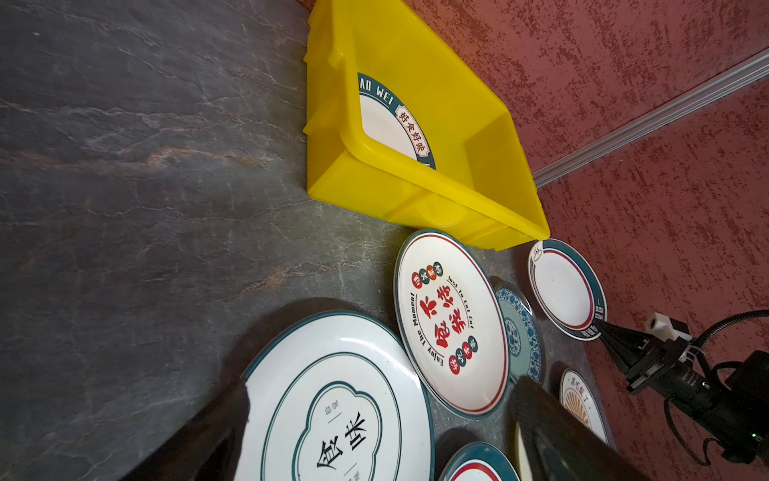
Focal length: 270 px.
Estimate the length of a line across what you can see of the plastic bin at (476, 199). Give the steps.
Real size ≈ 24.7 cm
Edges: (426, 25), (426, 227)
Size in pixels = 227 − 25 = 202 px
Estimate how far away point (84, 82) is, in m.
0.180
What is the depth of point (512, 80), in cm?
53.0
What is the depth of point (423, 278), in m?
0.328
